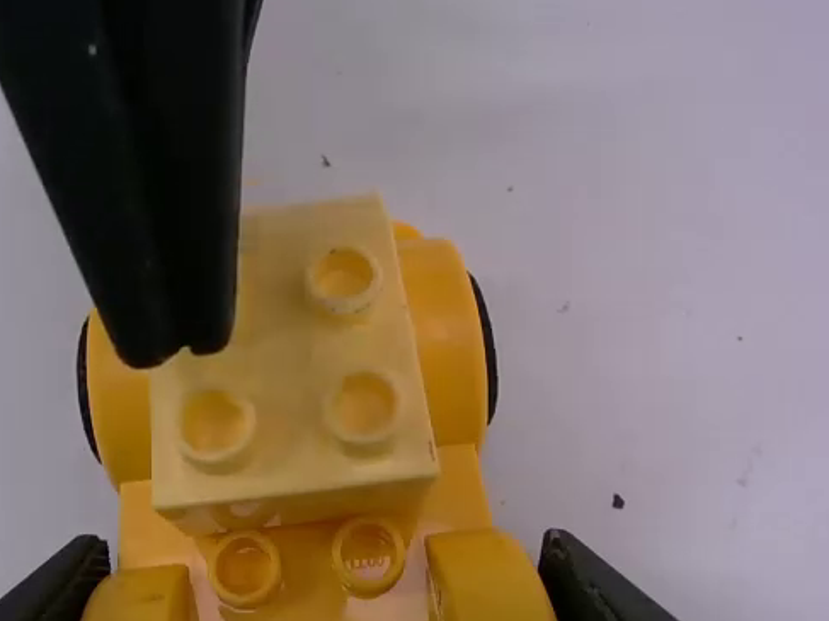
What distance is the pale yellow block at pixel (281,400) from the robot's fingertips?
Approximately 31 mm.

